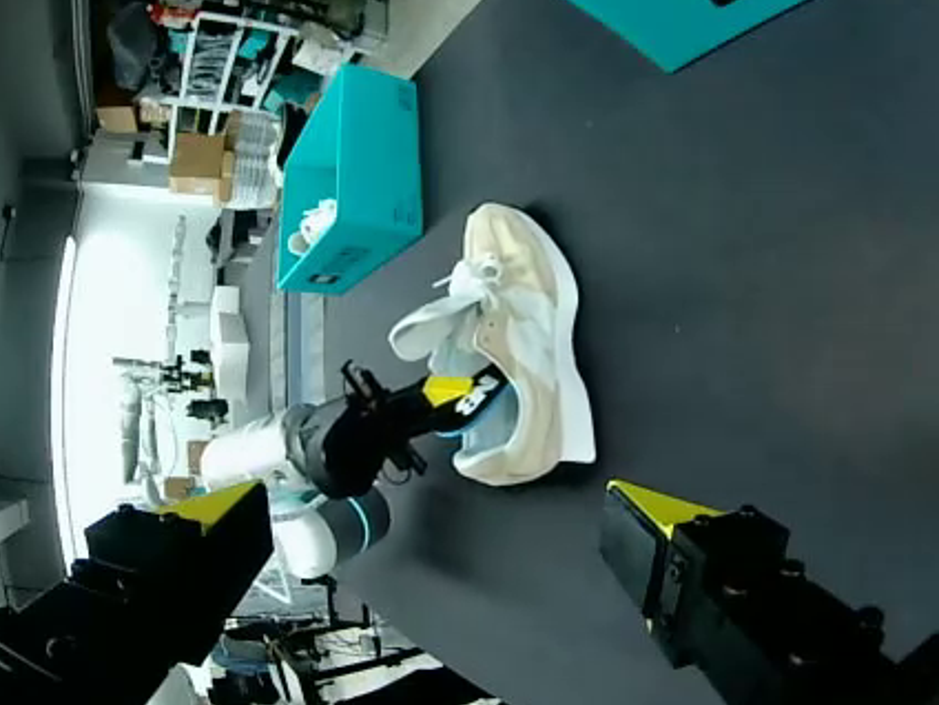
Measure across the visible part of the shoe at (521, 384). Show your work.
True size ≈ 20.3 cm
Edge pixels: (458, 264), (562, 460)
Size in pixels = sqrt((562 - 458)^2 + (460 - 264)^2) = 222 px
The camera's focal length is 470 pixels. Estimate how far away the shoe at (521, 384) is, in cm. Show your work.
Depth = focal length * true size / size in pixels = 470 * 20.3 / 222 = 43.0 cm
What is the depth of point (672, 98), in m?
0.34
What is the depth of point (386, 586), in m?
0.74
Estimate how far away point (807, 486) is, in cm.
22.6
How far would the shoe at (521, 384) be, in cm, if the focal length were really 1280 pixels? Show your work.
Depth = focal length * true size / size in pixels = 1280 * 20.3 / 222 = 117.0 cm
